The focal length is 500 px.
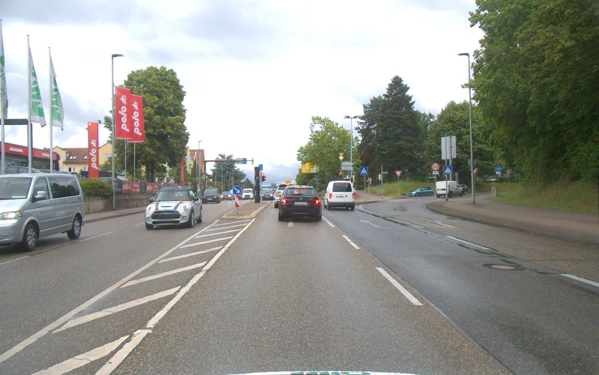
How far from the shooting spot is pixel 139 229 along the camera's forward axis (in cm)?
1893

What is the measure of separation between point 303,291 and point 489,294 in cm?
264

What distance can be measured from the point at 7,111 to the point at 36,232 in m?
13.3

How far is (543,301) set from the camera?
6659 millimetres

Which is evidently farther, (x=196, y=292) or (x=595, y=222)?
(x=595, y=222)

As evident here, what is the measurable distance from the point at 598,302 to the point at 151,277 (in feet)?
22.2

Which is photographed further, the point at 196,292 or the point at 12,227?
the point at 12,227

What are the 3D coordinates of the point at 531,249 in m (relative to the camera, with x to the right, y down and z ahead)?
(5.51, 1.50, 12.20)

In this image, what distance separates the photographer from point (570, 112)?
31003mm

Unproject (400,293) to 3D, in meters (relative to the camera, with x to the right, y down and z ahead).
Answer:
(1.37, 1.48, 7.18)

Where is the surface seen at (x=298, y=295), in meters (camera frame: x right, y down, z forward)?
(-0.08, 1.50, 7.15)

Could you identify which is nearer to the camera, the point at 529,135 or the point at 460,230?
the point at 460,230

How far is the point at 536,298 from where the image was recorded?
6.84m

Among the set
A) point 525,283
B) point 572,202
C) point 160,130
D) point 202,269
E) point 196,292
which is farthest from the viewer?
point 160,130

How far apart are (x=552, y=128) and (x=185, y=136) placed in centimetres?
5044

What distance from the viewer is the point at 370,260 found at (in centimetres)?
1036

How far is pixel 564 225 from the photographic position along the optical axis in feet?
56.4

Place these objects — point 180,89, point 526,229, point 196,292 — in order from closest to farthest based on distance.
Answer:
point 196,292 → point 526,229 → point 180,89

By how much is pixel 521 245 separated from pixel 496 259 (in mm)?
2747

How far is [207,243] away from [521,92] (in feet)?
78.0

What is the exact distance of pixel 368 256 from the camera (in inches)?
428

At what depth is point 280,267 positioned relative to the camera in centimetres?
951

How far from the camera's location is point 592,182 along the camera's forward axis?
29.4 m
